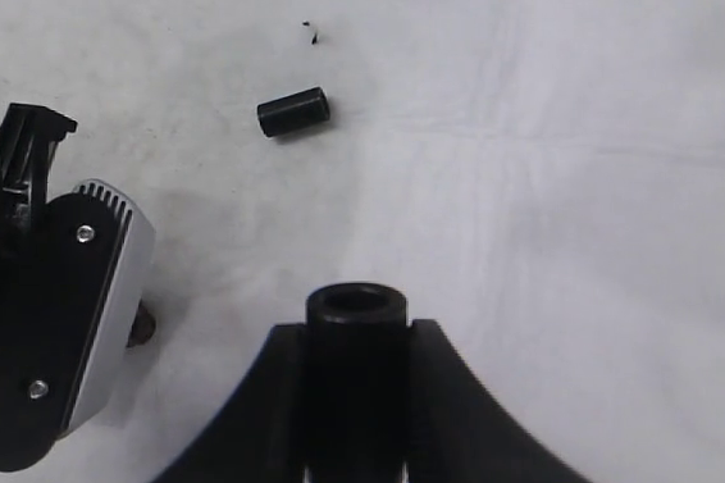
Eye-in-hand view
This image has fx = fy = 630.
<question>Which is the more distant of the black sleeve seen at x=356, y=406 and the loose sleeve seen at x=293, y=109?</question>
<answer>The loose sleeve</answer>
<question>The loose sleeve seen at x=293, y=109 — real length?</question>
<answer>~3.6 cm</answer>
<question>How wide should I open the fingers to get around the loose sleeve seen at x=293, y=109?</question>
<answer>~1.9 cm</answer>
